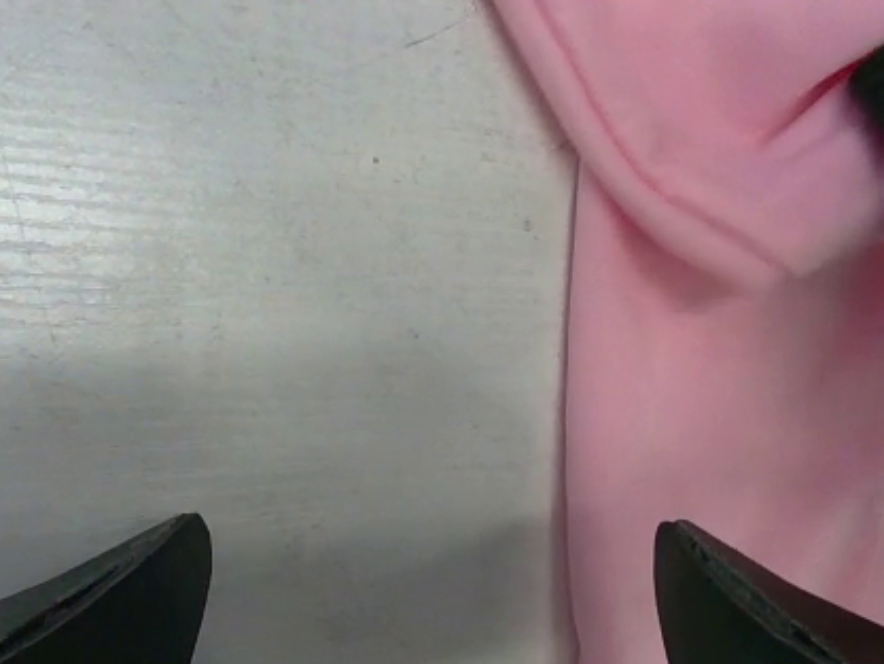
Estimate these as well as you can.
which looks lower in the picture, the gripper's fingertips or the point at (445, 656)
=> The point at (445, 656)
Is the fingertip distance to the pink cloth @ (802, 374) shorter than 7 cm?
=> No
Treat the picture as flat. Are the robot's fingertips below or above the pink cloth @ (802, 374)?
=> Below
